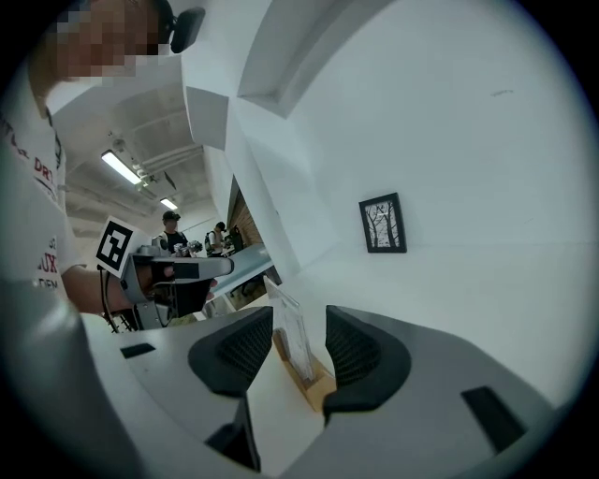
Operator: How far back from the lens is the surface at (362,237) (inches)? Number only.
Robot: 17.5
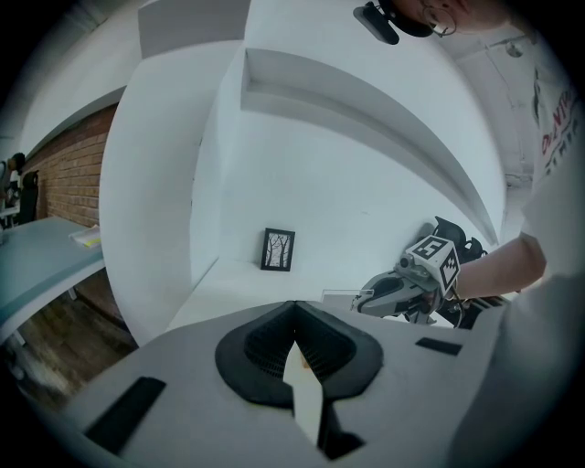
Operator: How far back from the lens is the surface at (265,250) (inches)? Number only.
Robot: 18.9
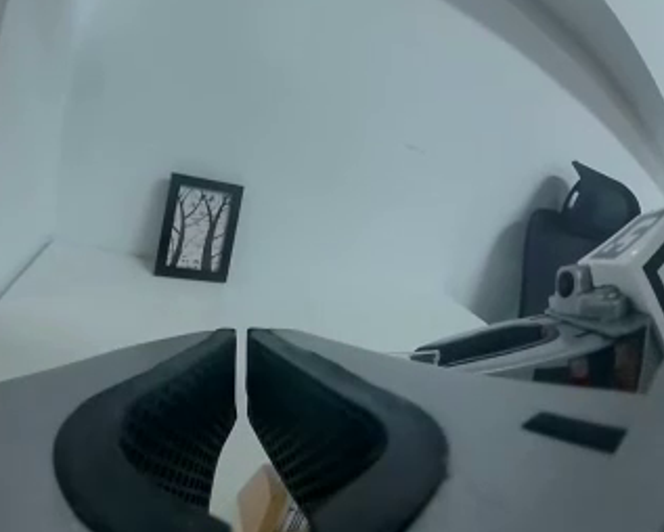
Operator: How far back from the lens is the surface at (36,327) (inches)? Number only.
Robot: 9.1
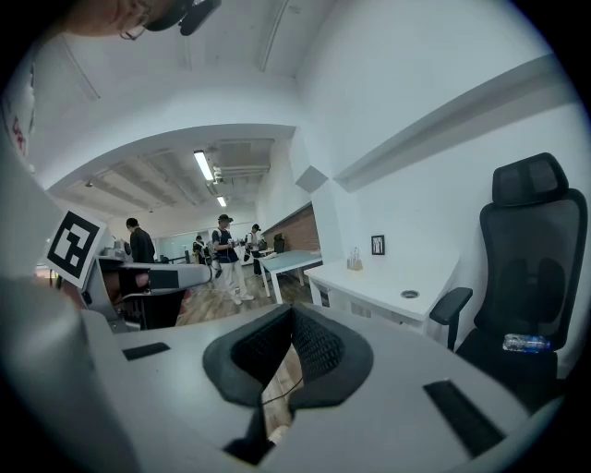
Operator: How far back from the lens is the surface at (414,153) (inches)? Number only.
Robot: 24.2
